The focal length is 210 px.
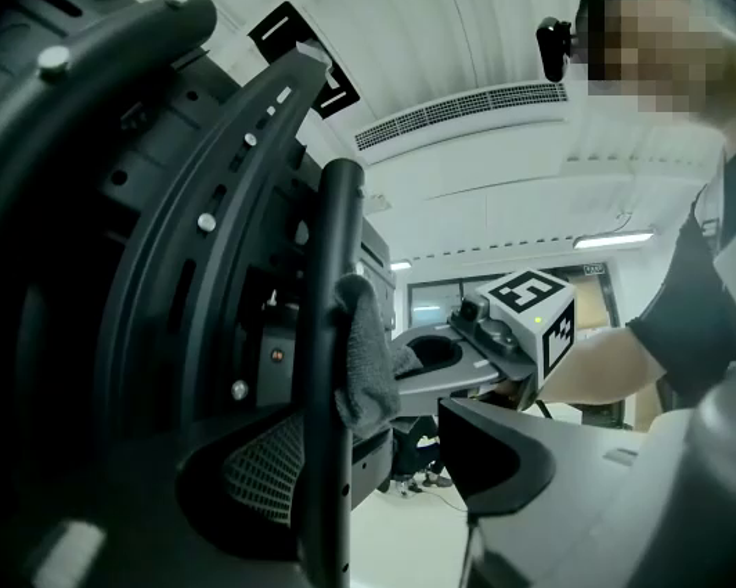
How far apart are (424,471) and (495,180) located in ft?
9.060

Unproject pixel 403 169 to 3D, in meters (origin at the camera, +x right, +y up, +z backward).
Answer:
(0.260, 0.936, -1.431)

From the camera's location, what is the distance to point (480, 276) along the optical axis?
3.417 m

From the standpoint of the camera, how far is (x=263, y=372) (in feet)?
0.618

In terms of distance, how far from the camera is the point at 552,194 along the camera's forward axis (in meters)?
1.740

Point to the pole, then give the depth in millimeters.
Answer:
(325, 396), 141 millimeters

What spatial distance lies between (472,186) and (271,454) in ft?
6.411

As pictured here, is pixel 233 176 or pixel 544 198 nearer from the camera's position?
pixel 233 176

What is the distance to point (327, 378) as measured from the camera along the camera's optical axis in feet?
0.469

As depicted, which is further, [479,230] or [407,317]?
[407,317]

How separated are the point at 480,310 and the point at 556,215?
313.0 cm

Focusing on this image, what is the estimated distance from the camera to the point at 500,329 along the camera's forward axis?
5.81 inches

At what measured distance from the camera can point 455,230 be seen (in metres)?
2.689

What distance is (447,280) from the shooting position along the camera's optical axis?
3.720 meters

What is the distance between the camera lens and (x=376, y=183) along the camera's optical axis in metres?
1.584

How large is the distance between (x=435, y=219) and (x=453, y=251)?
1014 mm

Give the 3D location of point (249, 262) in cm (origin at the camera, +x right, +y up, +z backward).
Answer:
(-8.8, 2.4, -14.4)

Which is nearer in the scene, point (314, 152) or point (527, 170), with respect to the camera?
point (527, 170)
